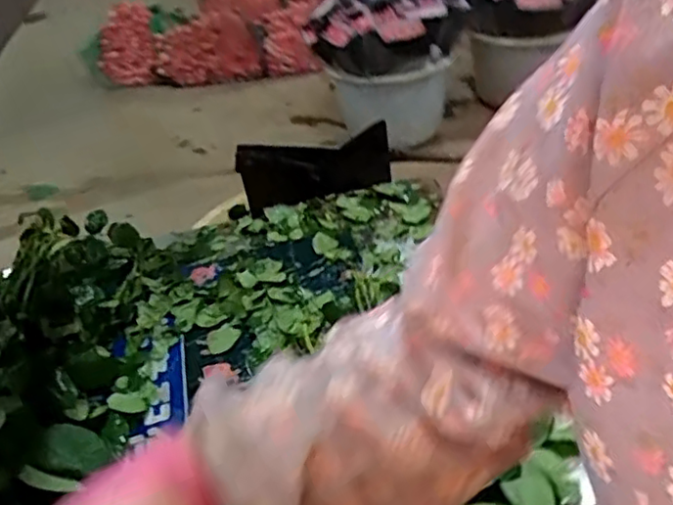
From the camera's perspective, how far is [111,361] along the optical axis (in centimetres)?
81.5

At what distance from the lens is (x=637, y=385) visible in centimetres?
26.0

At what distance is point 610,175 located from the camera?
0.245 m

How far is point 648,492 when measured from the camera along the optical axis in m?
0.267

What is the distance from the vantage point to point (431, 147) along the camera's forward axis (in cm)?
278.8

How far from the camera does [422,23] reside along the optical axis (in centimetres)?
237.6

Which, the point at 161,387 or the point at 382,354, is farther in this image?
the point at 161,387

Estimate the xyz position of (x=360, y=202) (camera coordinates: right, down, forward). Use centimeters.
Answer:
(4.1, -8.6, 110.4)

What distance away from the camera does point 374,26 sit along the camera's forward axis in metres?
2.382

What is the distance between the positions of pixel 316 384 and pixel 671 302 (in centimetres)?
22.4

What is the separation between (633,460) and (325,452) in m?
0.177

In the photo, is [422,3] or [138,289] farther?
[422,3]

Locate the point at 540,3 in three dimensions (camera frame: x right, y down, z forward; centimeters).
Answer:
(82.5, -100.7, 261.0)

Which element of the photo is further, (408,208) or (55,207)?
(55,207)

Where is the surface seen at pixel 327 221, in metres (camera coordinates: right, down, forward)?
(-0.015, -0.050, 1.059)

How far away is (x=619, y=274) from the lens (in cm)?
25.3

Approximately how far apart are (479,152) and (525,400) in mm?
141

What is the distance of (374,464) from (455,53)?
8.017 feet

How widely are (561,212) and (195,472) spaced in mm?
260

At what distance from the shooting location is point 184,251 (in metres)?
1.042

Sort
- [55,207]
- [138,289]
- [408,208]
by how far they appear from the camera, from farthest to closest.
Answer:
[55,207] > [408,208] > [138,289]

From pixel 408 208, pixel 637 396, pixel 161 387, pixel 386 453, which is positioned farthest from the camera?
pixel 408 208

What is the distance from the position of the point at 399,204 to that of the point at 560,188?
81.2 centimetres
